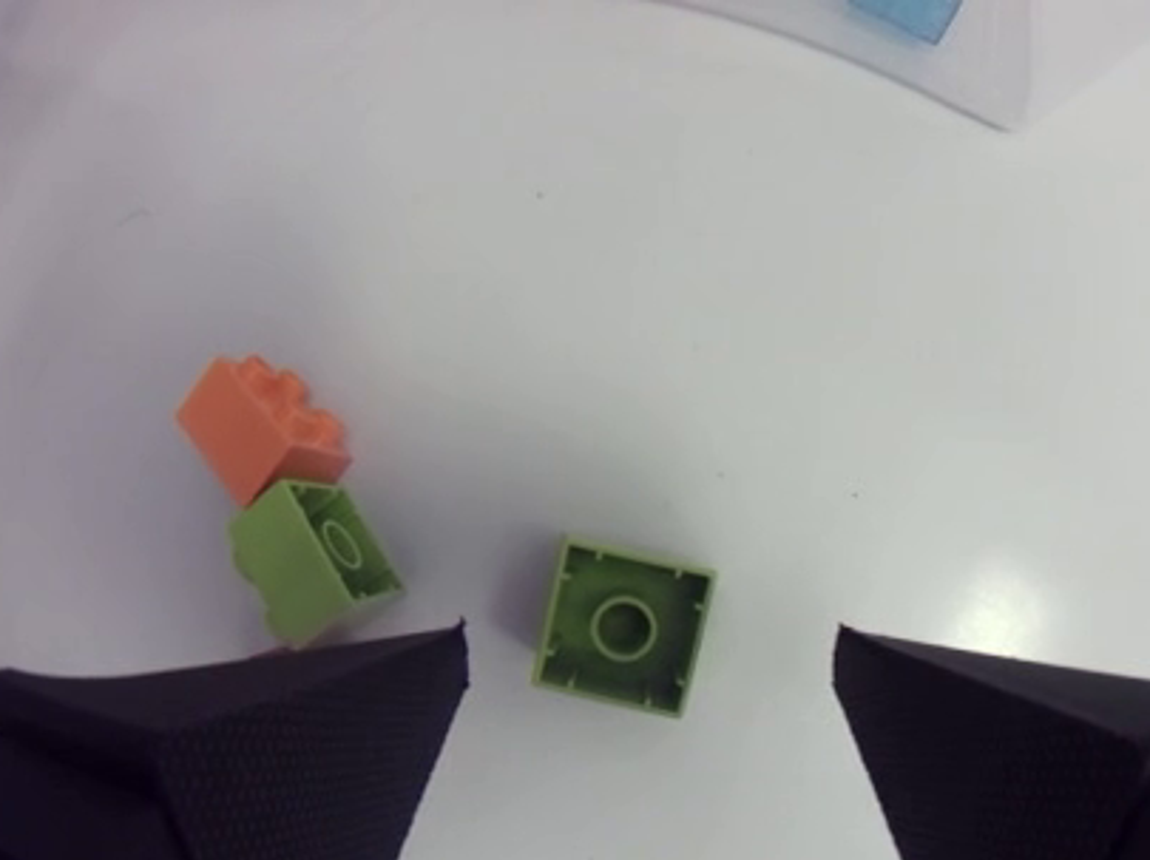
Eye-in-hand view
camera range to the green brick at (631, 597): 13.1 centimeters.
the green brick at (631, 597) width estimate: 3.1 centimeters.
